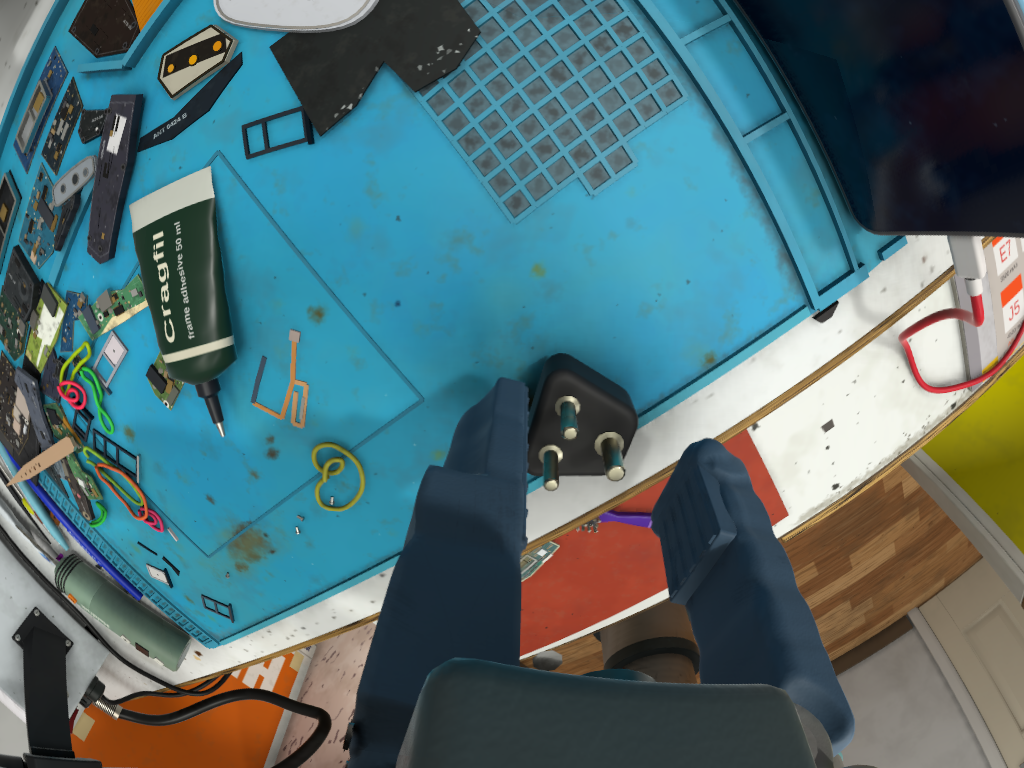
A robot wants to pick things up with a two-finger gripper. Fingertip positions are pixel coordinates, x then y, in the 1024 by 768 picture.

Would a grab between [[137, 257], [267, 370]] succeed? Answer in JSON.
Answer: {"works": false, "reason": "slips"}

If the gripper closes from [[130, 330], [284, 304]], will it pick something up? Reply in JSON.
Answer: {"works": true}

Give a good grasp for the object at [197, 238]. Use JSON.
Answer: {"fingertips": [[148, 327], [256, 299]]}

